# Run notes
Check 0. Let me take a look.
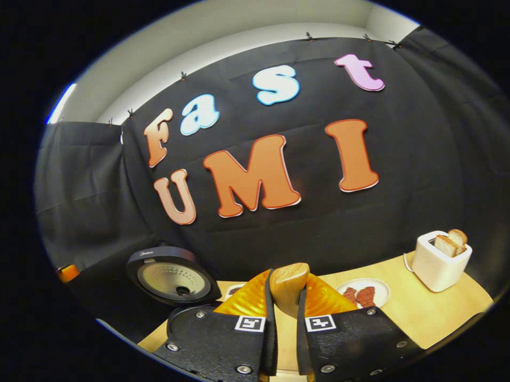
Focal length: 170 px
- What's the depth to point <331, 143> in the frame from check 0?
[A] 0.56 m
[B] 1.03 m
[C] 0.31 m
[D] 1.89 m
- [A] 0.56 m
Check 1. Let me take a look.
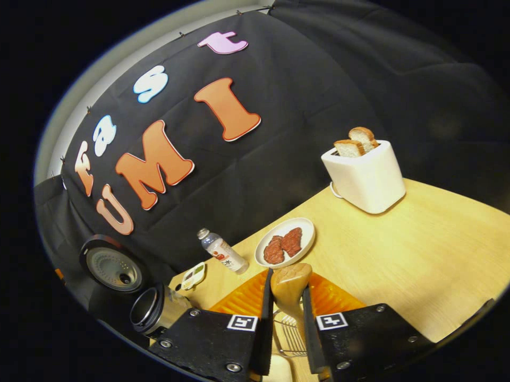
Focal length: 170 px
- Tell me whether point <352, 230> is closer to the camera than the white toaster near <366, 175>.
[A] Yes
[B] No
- [B] No
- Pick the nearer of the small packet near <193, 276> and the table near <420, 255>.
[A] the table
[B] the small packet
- [A] the table
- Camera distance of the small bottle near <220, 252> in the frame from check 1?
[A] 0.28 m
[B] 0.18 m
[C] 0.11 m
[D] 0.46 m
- [D] 0.46 m
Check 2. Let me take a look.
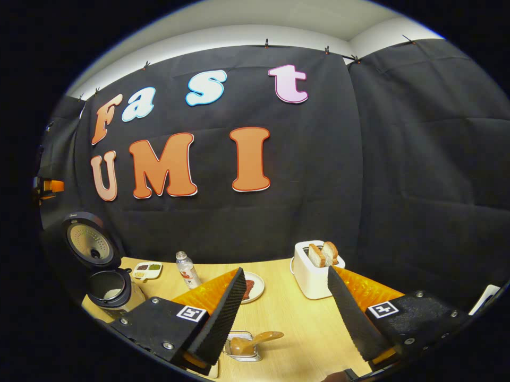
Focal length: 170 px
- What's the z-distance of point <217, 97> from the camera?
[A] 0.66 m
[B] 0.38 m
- [A] 0.66 m
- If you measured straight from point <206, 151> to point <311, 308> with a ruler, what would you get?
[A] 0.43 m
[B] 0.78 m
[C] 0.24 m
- [B] 0.78 m
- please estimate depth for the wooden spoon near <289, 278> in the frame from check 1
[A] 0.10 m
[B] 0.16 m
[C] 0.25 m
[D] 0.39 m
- [A] 0.10 m
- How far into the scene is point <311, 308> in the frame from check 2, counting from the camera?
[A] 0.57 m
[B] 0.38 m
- [B] 0.38 m
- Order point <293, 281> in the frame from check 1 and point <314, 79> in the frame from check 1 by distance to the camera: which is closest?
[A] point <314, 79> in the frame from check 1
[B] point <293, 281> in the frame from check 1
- [B] point <293, 281> in the frame from check 1
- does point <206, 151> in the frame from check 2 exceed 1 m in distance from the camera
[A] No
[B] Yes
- [A] No
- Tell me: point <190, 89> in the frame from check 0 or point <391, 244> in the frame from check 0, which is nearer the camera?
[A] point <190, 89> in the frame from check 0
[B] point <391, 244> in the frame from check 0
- [B] point <391, 244> in the frame from check 0
